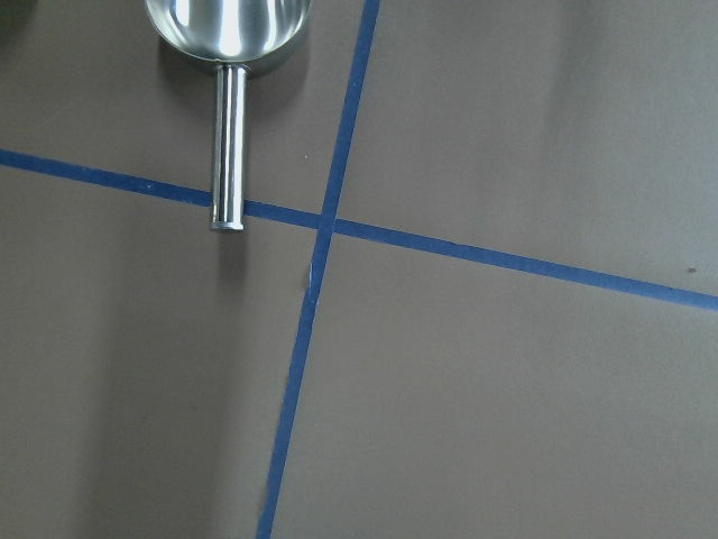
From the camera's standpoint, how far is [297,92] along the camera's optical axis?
0.343 m

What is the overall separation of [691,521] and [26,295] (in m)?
0.485

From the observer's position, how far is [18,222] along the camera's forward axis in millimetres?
334

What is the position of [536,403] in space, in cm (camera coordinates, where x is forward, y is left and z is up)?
(36.1, -12.3, -9.4)

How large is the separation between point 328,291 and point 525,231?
0.463 feet

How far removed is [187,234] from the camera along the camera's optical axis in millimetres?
342

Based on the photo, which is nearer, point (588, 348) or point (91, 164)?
point (91, 164)

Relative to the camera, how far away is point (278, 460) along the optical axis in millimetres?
351

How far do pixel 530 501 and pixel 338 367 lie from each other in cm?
16.5

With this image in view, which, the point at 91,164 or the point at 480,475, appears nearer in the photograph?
the point at 91,164

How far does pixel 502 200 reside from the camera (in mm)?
354

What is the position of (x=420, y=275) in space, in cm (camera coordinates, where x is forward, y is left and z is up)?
(35.2, -4.1, -0.5)

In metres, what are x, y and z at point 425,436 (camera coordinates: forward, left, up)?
(0.356, -0.045, -0.116)

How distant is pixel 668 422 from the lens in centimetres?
36.7

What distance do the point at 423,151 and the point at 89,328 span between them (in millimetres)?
250

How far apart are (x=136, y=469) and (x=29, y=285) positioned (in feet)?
0.458

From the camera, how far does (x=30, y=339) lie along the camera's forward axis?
0.337 metres

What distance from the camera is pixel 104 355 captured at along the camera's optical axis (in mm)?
341

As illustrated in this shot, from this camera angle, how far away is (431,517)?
0.359 m

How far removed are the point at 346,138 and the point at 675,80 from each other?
0.233 meters
